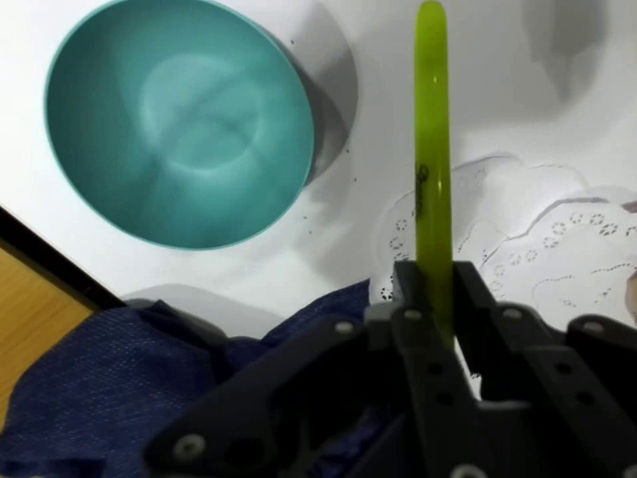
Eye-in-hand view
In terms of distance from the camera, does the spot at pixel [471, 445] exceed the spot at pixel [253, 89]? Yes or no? No
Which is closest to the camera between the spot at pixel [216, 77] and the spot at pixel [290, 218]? The spot at pixel [216, 77]
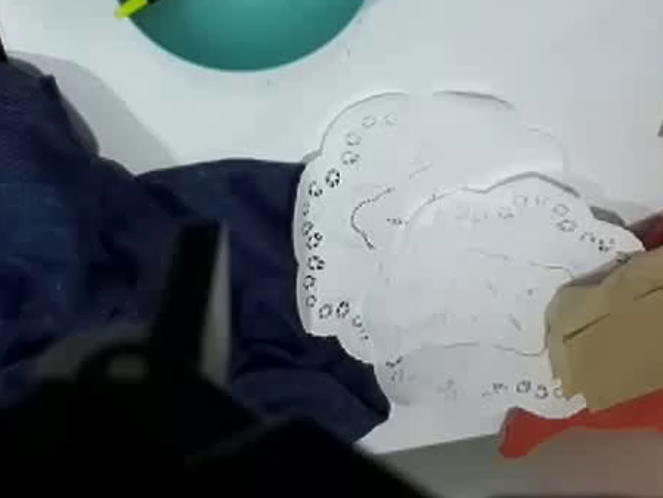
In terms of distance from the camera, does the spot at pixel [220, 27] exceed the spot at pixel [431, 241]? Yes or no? No
